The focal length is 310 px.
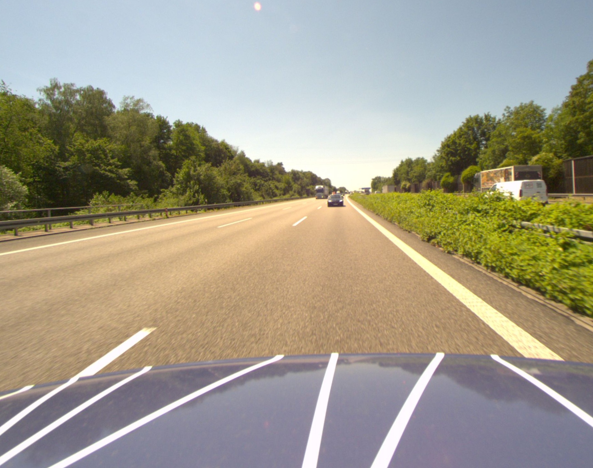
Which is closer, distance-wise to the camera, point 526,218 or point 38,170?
point 526,218

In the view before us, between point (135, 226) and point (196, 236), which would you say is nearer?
point (196, 236)

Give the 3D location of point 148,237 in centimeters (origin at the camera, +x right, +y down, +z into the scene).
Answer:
(-594, 6, 1378)

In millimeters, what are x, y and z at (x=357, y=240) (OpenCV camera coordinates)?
(2174, 201, 10642)

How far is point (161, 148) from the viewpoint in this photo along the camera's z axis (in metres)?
65.3

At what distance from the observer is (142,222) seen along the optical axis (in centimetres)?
2154

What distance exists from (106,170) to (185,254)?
49.3 m

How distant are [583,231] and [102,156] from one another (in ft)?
179

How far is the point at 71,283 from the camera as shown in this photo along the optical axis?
6.99 m

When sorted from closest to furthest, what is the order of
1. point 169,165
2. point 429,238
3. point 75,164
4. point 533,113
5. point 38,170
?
1. point 429,238
2. point 533,113
3. point 38,170
4. point 75,164
5. point 169,165

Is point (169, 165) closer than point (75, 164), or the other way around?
point (75, 164)

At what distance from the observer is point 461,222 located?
368 inches

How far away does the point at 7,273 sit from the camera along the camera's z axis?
27.3 feet

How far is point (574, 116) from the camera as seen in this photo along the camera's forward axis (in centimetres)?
3049

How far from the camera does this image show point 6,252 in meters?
11.5

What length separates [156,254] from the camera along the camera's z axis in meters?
9.77

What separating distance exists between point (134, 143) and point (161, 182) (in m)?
8.08

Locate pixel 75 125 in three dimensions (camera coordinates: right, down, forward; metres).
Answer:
(-35.00, -17.70, 53.15)

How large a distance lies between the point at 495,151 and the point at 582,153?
19947 millimetres

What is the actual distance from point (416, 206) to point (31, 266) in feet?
48.6

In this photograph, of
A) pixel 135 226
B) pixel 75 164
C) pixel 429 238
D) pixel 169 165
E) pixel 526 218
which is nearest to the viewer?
pixel 526 218

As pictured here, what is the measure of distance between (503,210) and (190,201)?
33096 mm

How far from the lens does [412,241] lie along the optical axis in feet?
32.4
